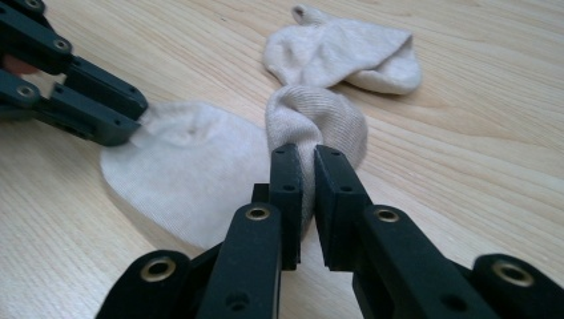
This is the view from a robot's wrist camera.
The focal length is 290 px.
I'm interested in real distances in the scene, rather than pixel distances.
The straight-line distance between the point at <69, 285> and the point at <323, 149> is 11.9 centimeters.
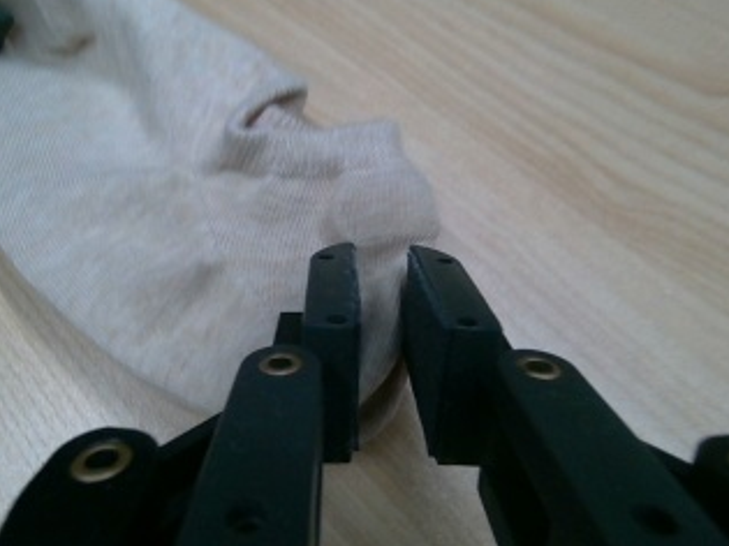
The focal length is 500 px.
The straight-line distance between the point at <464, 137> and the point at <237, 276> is 8.4 centimeters.
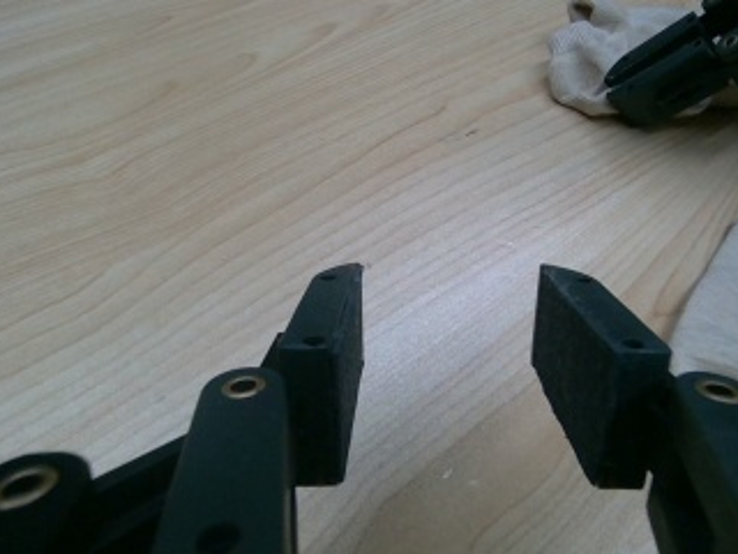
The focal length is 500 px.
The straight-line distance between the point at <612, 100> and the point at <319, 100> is 13.2 centimeters.
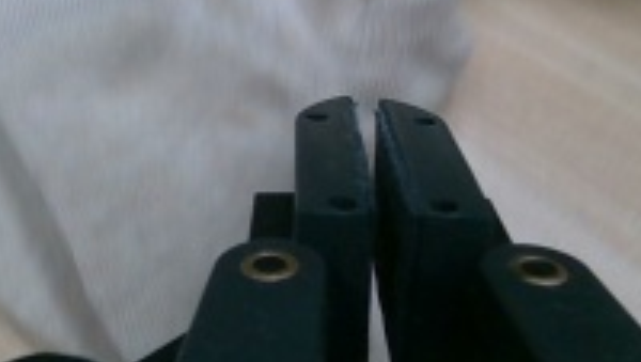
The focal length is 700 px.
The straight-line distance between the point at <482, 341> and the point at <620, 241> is 7.3 centimeters.
